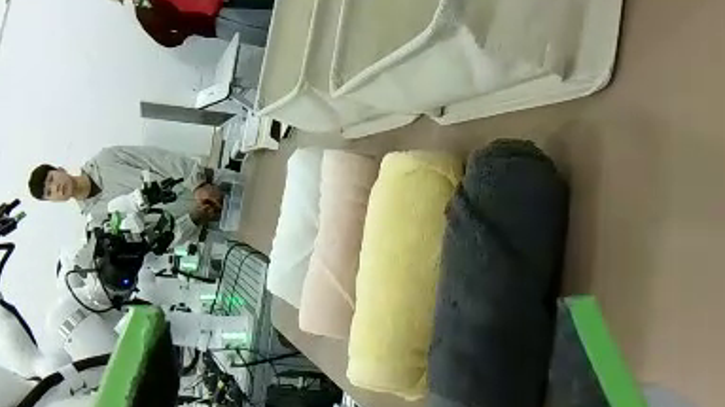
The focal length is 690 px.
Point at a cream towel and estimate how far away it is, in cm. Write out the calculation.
Location: (347, 175)
Edge pixels: (322, 333), (352, 154)
Size in pixels = sqrt((352 - 322)**2 + (333 - 154)**2) = 181 px
Actual size ~ 20.4 cm
Distance = focal length * actual size / size in pixels = 690 * 20.4 / 181 = 77.8 cm
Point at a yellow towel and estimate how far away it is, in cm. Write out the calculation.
Location: (415, 188)
Edge pixels: (381, 390), (421, 151)
Size in pixels = sqrt((421 - 381)**2 + (390 - 151)**2) = 242 px
Actual size ~ 20.7 cm
Distance = focal length * actual size / size in pixels = 690 * 20.7 / 242 = 59.0 cm
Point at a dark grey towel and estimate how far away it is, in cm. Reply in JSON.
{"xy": [508, 216], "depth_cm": 42.5}
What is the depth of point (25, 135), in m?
4.42
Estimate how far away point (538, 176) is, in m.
0.43
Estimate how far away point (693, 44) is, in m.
0.37
